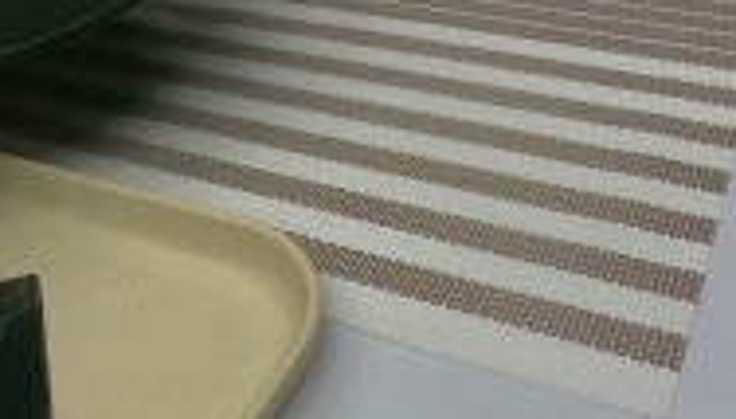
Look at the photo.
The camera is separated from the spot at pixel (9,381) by 8 centimetres.
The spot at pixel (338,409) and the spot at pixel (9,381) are 11 centimetres apart.
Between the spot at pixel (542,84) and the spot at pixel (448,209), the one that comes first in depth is the spot at pixel (448,209).
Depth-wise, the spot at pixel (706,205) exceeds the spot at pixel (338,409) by 5 centimetres.
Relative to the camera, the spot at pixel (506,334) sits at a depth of 20 centimetres.
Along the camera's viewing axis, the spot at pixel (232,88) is 29 centimetres out.
